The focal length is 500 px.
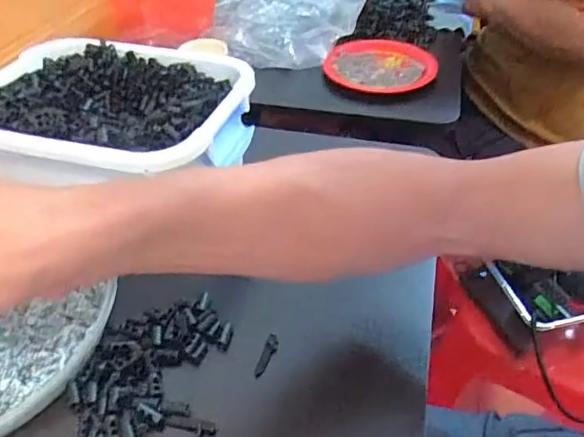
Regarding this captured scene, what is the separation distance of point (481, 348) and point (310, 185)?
0.596 meters

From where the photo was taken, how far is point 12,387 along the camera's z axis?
0.370 m

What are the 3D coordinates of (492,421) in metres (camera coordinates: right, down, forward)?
(0.228, 0.230, 0.563)

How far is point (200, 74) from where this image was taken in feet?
1.724

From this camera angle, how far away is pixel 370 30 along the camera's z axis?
2.733 feet

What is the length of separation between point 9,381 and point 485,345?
2.019ft

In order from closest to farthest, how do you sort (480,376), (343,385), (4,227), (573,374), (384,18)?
1. (4,227)
2. (343,385)
3. (573,374)
4. (480,376)
5. (384,18)

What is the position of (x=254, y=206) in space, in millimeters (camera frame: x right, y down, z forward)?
(-20, -7, 271)

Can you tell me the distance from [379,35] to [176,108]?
0.484m

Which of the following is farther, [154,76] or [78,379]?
[154,76]

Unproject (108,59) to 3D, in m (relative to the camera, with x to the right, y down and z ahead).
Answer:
(-0.191, -0.167, 0.539)

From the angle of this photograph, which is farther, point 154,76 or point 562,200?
point 154,76

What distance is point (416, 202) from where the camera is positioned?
312 mm

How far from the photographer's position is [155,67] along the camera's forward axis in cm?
53.9

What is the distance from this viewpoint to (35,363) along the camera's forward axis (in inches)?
15.06

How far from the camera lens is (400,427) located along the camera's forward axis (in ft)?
1.707

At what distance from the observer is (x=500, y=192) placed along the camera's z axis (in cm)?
31.5

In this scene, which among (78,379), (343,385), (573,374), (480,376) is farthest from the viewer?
(480,376)

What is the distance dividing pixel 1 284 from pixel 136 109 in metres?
0.355

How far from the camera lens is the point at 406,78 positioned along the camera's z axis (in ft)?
2.406

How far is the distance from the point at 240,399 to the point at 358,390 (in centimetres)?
11.9

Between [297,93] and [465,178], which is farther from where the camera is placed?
[297,93]

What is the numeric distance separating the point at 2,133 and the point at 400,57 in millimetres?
566
